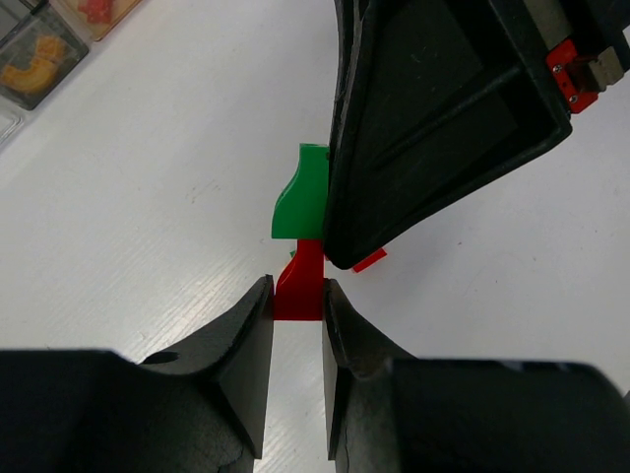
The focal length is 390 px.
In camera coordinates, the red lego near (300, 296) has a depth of 12.0 cm.
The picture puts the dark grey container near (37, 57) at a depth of 28.7 cm.
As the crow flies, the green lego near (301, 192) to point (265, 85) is 23.0 cm.
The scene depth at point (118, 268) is 31.3 cm.
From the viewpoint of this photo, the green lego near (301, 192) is 13.7 cm away.
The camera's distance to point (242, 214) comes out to 32.2 cm.
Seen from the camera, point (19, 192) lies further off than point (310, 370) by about 28.0 cm.
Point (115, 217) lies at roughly 31.6 cm from the camera.
